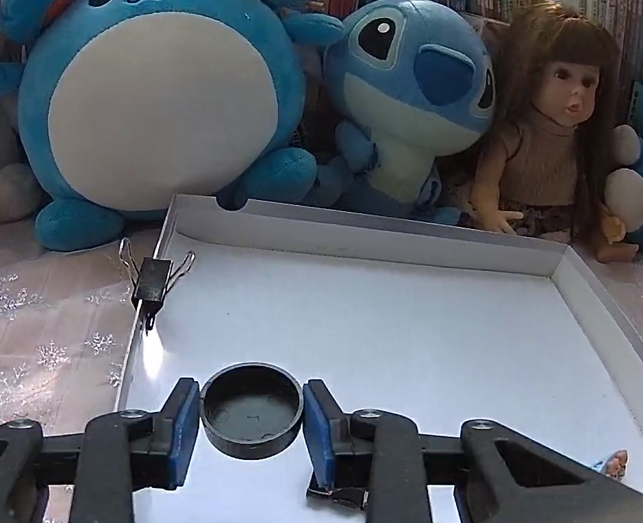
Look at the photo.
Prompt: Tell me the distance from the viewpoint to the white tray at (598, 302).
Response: about 32.6 centimeters

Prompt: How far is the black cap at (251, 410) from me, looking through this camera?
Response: about 15.2 centimeters

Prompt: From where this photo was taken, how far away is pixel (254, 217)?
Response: about 32.5 centimeters

